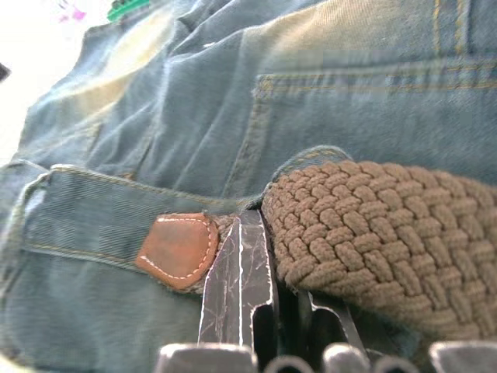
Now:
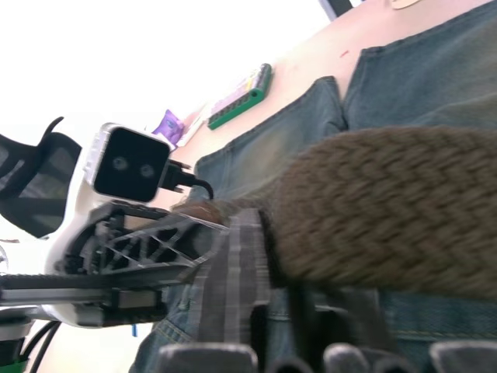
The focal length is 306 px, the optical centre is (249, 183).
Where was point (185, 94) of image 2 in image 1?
out of view
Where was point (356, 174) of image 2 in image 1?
moved
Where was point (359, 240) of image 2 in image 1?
on the gripper
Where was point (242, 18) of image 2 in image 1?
out of view
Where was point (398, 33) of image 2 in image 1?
out of view
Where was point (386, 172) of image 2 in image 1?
moved
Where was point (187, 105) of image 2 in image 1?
out of view
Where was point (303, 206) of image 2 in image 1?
moved
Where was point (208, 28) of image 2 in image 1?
out of view
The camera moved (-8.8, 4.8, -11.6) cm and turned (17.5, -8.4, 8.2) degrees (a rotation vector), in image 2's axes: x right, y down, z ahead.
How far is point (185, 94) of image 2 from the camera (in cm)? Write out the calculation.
Same point in image 1: out of view, so can't triangulate
Depth by eye ≈ 97.3 cm
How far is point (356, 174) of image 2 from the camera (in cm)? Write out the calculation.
Same point in image 1: it moved, so can't triangulate
Depth by eye ≈ 7.1 cm
